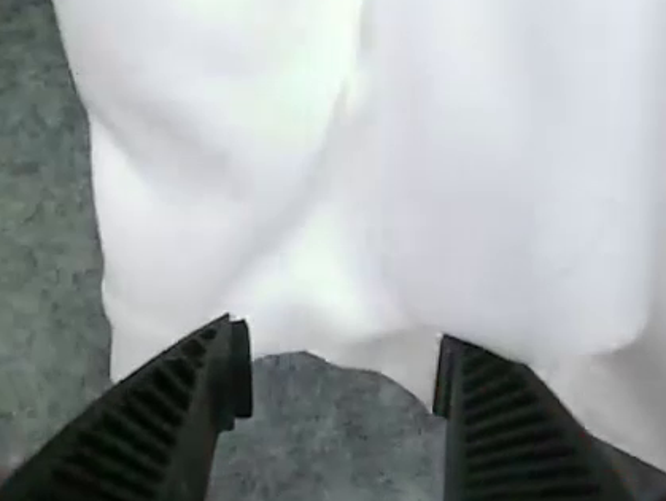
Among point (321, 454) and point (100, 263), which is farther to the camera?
point (321, 454)

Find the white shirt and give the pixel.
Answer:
[431, 110]

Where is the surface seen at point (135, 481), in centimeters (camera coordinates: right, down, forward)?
(-2.5, 3.0, 9.3)

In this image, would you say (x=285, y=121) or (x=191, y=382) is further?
(x=285, y=121)

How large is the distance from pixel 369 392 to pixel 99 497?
0.103 m

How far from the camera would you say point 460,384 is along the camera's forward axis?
0.364 feet

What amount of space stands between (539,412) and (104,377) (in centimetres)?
11.6

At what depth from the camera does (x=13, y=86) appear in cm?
14.7

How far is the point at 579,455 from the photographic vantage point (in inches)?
3.79

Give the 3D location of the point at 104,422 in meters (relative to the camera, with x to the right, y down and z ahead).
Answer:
(-0.033, 0.024, 0.102)

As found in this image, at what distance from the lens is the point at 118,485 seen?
3.61 inches

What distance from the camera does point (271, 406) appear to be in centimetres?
18.6

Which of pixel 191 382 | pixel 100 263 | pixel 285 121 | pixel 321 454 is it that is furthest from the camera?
pixel 321 454

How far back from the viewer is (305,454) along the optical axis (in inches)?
7.62

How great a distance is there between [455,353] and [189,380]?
1.71 inches

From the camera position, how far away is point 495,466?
0.094 metres

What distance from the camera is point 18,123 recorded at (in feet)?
0.493

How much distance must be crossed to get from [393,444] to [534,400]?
91 mm
